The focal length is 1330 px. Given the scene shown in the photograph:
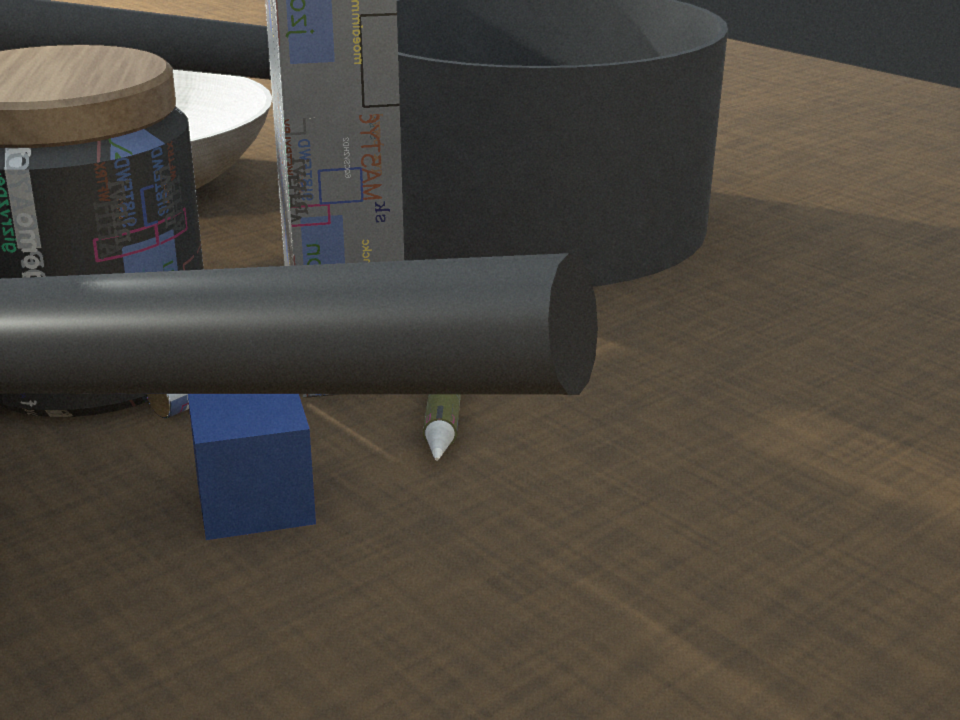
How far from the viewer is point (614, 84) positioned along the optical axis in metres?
0.525

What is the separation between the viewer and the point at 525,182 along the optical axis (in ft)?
1.767

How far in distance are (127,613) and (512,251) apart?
0.250 metres

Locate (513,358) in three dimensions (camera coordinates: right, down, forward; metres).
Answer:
(0.005, 0.000, 0.197)

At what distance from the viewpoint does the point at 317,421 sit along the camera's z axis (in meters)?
0.457

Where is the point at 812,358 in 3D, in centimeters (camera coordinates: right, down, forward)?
(12.6, -0.1, 50.0)

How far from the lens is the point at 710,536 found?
0.393 meters

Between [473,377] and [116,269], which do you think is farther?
[116,269]

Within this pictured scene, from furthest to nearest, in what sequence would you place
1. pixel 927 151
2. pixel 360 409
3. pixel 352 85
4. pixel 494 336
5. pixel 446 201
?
pixel 927 151, pixel 446 201, pixel 360 409, pixel 352 85, pixel 494 336

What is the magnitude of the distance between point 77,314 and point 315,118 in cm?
21.2

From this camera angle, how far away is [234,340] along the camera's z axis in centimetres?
21.6

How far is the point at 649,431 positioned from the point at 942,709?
15.1 cm

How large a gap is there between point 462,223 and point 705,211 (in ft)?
0.391

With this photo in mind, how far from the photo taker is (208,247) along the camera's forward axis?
23.87 inches

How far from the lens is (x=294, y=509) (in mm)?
395

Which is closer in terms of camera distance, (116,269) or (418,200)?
(116,269)

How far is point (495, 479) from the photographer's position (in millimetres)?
422
